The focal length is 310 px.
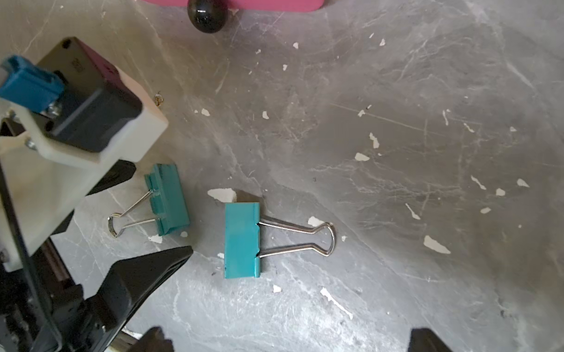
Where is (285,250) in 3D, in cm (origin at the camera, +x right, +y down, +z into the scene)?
(0.3, 5.0, 22.9)

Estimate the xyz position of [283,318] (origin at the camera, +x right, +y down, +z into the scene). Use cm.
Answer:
(0.2, 9.6, 23.1)

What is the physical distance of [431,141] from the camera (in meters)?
0.208

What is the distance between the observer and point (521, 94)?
19.4cm

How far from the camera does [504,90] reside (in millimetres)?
197

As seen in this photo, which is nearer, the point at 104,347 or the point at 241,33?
the point at 104,347

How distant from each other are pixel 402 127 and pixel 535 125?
7.6 cm

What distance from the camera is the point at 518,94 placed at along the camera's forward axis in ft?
0.639

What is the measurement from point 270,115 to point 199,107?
2.62 inches

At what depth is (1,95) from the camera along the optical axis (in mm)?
107

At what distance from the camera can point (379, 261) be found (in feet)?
0.701

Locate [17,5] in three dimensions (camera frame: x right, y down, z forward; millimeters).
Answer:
(-302, -182, 353)

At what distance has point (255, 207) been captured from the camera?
23.3cm

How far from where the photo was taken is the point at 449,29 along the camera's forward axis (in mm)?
210

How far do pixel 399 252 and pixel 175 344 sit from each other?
18.8cm

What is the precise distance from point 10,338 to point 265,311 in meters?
0.147

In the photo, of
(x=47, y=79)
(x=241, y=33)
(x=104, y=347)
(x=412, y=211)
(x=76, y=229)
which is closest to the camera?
(x=47, y=79)

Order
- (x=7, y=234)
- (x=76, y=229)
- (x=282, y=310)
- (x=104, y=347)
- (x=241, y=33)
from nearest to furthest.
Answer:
1. (x=7, y=234)
2. (x=104, y=347)
3. (x=282, y=310)
4. (x=241, y=33)
5. (x=76, y=229)

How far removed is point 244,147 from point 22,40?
0.991ft

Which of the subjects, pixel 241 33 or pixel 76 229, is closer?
pixel 241 33

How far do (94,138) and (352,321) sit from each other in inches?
7.34

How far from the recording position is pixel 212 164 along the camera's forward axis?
25.9 cm

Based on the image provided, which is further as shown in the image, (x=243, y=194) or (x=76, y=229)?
(x=76, y=229)
